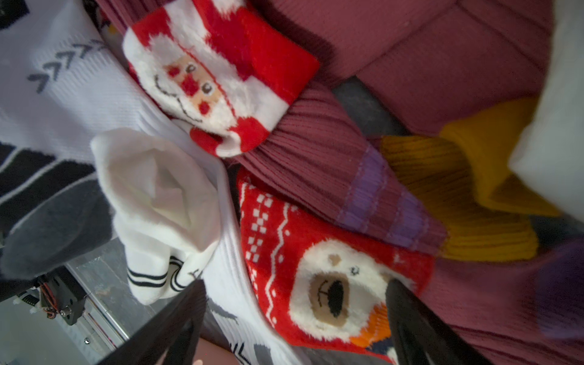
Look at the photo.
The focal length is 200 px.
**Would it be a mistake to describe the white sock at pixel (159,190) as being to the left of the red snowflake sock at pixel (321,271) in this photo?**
no

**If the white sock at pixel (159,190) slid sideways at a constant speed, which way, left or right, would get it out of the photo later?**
right

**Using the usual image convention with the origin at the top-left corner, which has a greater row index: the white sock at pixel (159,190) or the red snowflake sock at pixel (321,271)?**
the red snowflake sock

